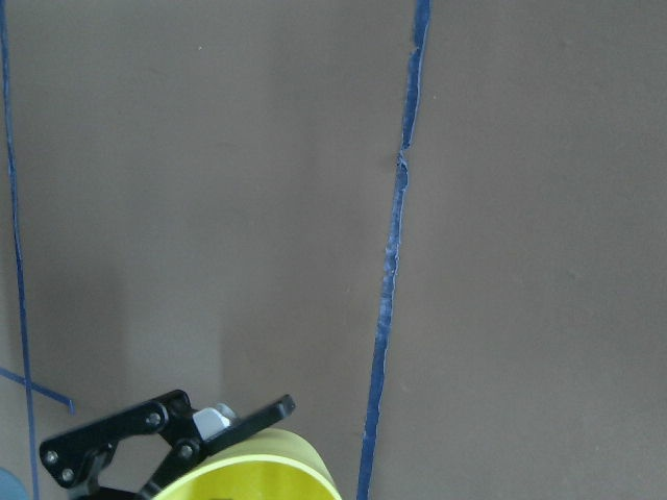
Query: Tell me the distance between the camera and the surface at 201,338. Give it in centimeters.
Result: 41.3cm
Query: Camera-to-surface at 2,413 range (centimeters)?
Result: 57.5cm
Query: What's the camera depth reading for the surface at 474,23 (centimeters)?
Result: 27.5cm
